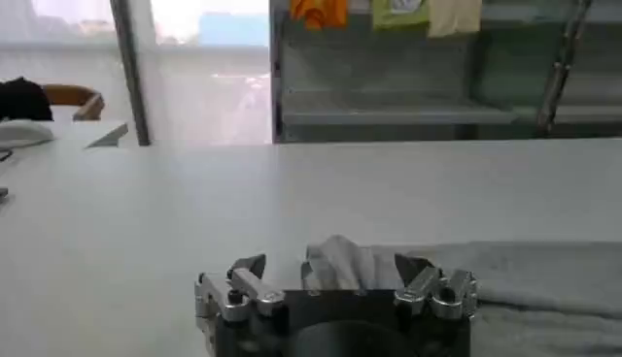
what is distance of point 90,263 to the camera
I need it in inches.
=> 11.1 inches
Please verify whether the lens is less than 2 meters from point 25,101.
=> yes
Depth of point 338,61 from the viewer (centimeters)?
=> 144.2 centimeters
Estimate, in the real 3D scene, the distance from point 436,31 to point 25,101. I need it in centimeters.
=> 165.7 centimeters
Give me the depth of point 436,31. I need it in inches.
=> 41.9 inches
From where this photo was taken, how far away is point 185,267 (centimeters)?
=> 28.2 centimeters
